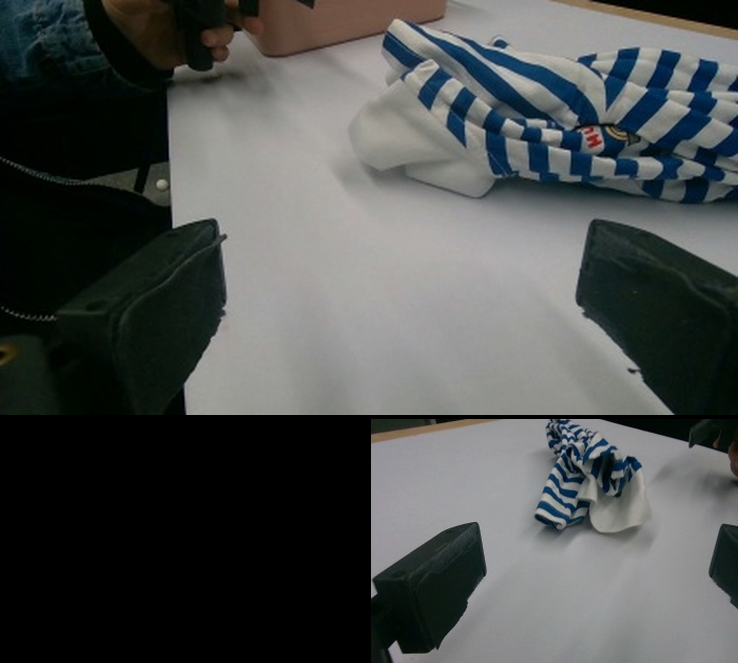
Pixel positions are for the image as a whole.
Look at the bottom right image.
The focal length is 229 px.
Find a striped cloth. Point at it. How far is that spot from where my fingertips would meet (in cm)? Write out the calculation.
Where the fingertips would meet: pixel (601, 552), depth ~ 11.2 cm
Striped cloth: pixel (589, 476), depth ~ 20.5 cm
Forward = object depth - fingertip depth = 20.5 - 11.2 = 9.3 cm
Right of the fingertips ~ -0.2 cm
Down from the fingertips ~ -6.3 cm
Total distance = sqrt(forward**2 + right**2 + down**2) = sqrt(9.3**2 + (-0.2)**2 + (-6.3)**2) = 11.2 cm
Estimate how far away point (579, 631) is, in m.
0.143
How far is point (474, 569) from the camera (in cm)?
8.2
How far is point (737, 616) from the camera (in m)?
0.169
